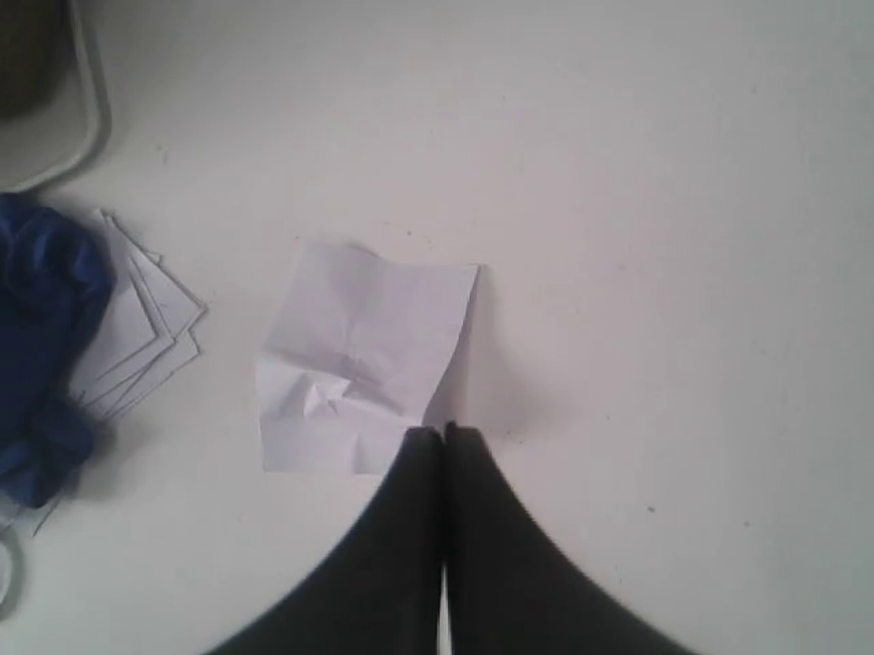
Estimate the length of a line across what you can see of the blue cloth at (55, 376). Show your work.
True span ≈ 17.7 cm
Opposite edges: (55, 212), (55, 493)
Span in pixels = 493 - 212 = 281 px
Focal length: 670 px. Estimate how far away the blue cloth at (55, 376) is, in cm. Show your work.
Depth = focal length · true span / span in pixels = 670 · 17.7 / 281 = 42.2 cm
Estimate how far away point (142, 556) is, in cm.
37.8
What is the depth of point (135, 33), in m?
0.502
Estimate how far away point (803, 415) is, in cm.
31.9
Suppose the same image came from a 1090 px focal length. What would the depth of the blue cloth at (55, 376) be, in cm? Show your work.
Depth = focal length · true span / span in pixels = 1090 · 17.7 / 281 = 68.7 cm
